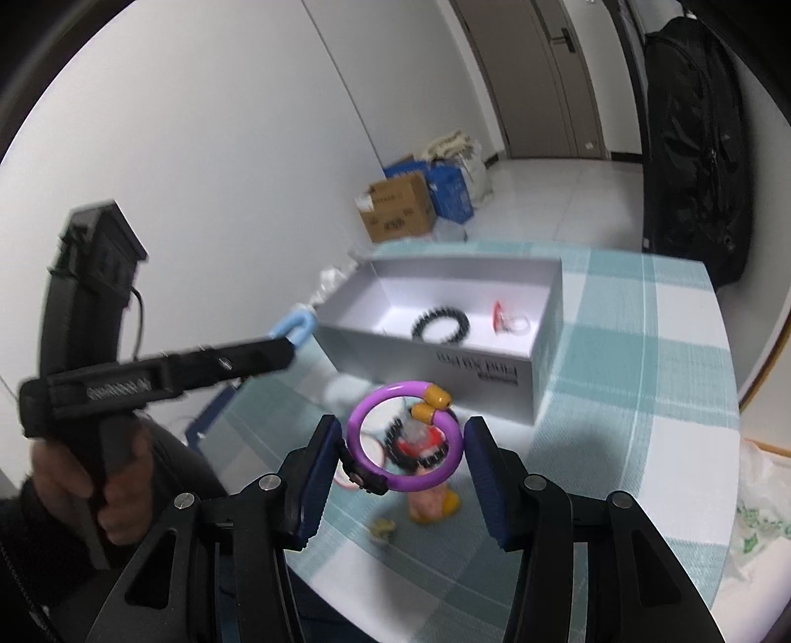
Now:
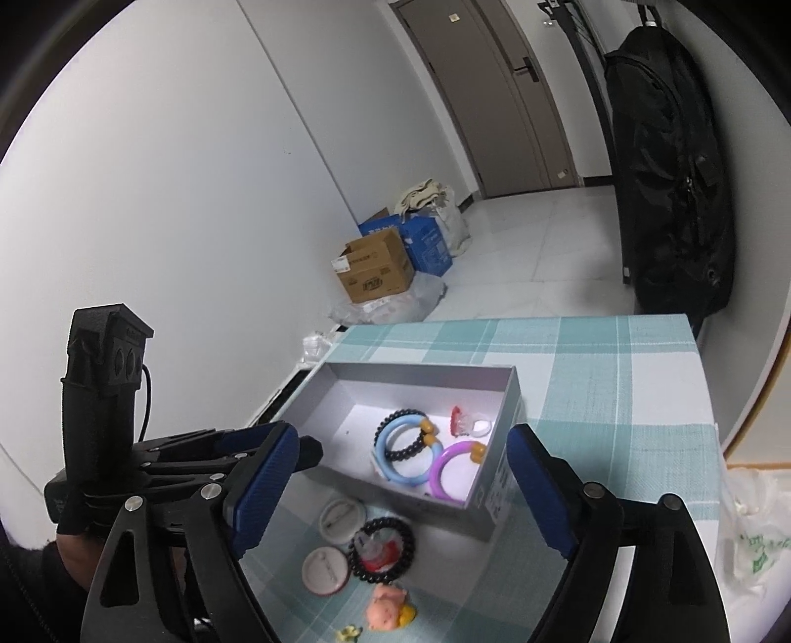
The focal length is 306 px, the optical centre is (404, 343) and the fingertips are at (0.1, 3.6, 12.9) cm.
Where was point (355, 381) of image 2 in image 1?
[396, 278]
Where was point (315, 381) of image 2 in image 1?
[353, 279]
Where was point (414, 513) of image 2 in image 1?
[459, 389]
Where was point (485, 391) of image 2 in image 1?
[530, 286]
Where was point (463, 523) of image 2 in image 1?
[514, 395]
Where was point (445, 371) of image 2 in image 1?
[491, 263]
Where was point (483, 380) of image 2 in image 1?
[529, 274]
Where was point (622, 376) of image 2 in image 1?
[648, 299]
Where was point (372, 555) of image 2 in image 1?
[413, 437]
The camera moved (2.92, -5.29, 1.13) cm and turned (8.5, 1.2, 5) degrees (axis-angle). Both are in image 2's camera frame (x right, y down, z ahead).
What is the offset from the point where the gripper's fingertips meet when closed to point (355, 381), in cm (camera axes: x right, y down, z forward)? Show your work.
Match in image 1: (396, 278)
Lens distortion: small
With the camera's turn undone = (396, 278) rotated by (-8.5, -1.2, -5) degrees = (386, 325)
Parallax in y = 325 - 381 = -56 px
Pixels from centre = 325 - 343 = -18 px
Depth = (focal length * move down - pixels from centre * move ahead) / parallax = (306 * (-5.29) - (-18) * 1.13) / (-56) = (-1618.74 - (-20.34)) / (-56) = -1598.4 / (-56) = 28.5 cm
Right of the camera = (x - centre x) * depth / focal length = (355 - 404) * 28.5 / 306 = -4.6 cm
Down from the camera = (y - centre y) * depth / focal length = (381 - 343) * 28.5 / 306 = 3.5 cm
From the fingertips = (right, down, depth) - fingertips = (-4.6, 3.5, 28.5) - (0.1, 3.6, 12.9) = (-4.7, -0.1, 15.6) cm
Between the fingers? no
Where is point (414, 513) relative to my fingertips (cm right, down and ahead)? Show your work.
Match in image 1: (459, 389)
Lens distortion: too large to triangulate
Depth by eye: about 16.6 cm
Right of the camera: about 0.6 cm
Down from the camera: about 10.4 cm
From the fingertips = (right, down, depth) - fingertips = (0.6, 10.4, 16.6) - (0.1, 3.6, 12.9) = (0.5, 6.8, 3.7) cm
Between the fingers? no
